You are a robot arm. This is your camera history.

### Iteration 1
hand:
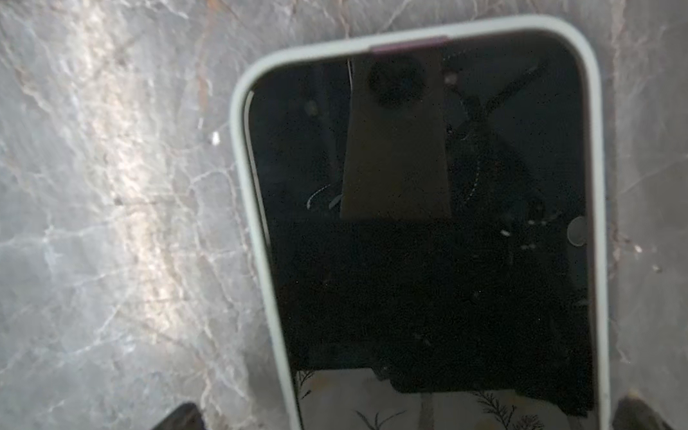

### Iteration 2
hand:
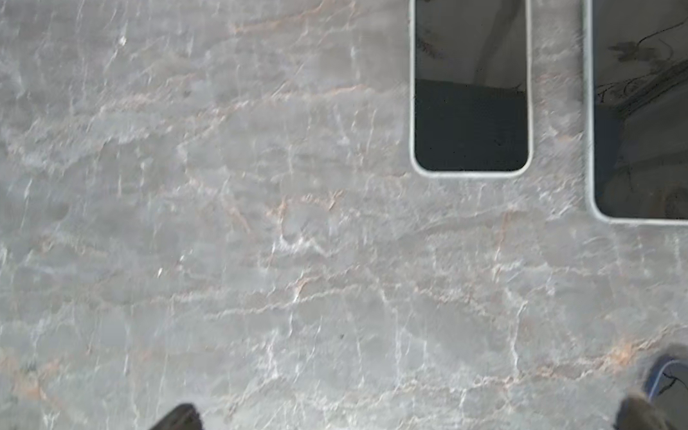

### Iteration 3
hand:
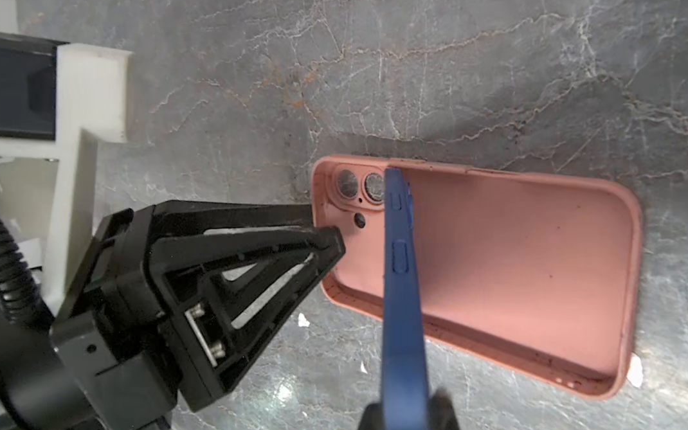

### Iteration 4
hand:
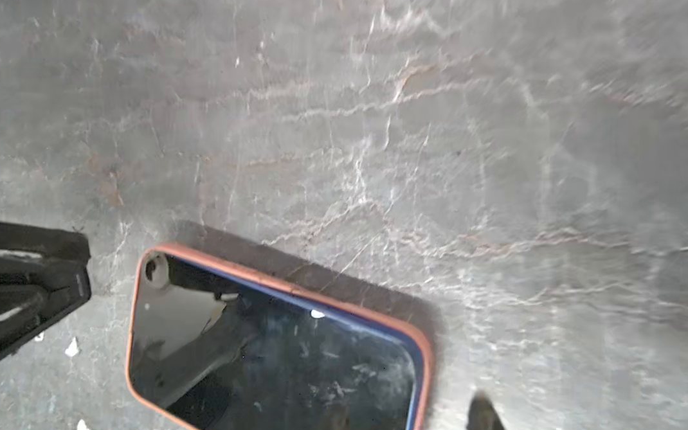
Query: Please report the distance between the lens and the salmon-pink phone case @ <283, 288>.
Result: 7.7 inches
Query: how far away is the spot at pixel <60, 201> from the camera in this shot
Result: 11.2 inches
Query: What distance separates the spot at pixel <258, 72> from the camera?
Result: 8.6 inches
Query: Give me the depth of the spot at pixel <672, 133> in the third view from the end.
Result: 9.1 inches
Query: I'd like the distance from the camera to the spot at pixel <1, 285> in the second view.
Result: 12.6 inches
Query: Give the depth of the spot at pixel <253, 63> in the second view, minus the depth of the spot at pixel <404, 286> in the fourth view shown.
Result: 4.4 inches
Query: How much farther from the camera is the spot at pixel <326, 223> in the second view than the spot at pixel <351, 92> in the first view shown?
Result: 7.3 inches
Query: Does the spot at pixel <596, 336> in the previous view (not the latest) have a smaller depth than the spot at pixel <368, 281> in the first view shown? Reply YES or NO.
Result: NO
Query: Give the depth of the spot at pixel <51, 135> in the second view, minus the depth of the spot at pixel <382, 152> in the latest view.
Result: 5.2 inches
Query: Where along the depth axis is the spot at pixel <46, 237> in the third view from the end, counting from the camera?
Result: 12.4 inches
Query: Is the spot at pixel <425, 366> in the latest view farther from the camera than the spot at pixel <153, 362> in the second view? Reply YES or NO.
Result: NO
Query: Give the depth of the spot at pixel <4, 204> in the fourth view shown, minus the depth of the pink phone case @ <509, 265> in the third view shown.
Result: 5.5 inches
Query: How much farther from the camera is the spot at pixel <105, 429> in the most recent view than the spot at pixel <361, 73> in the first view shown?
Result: 6.7 inches
